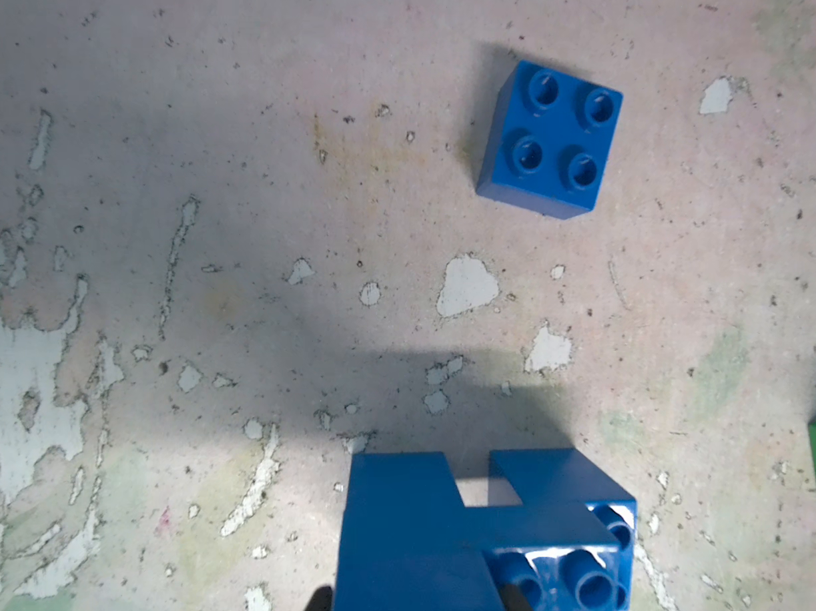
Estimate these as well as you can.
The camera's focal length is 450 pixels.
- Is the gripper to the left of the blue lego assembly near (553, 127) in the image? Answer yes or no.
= yes
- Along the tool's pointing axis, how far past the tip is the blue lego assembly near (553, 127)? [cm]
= 6.4
